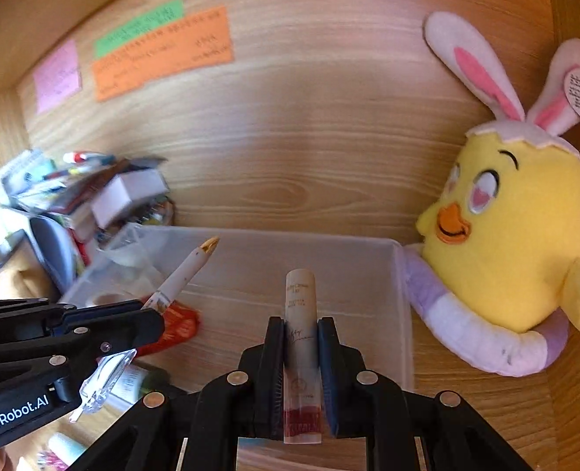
Please report the distance between the lens and the yellow chick plush at (517,254). Answer: Approximately 10.9 centimeters.
Report the depth value at the point at (261,395). Answer: Approximately 7.0 centimeters.
Estimate the real-world distance between the beige tube at (300,314) and the point at (350,407). Answer: Approximately 5.4 centimeters.
Which is nearer in depth, the bin at (403,319) or the point at (447,109)? Answer: The bin at (403,319).
Guess how far the beige tube at (300,314) is from the lens. Answer: Approximately 11.6 centimeters.
How much is the distance from the bin at (403,319) to the yellow chick plush at (517,254)? Answer: Approximately 7.7 centimeters.
What's the depth to the point at (307,38)? Answer: Approximately 19.5 centimeters.
depth from camera for the point at (338,265) Answer: Approximately 21.5 centimeters.
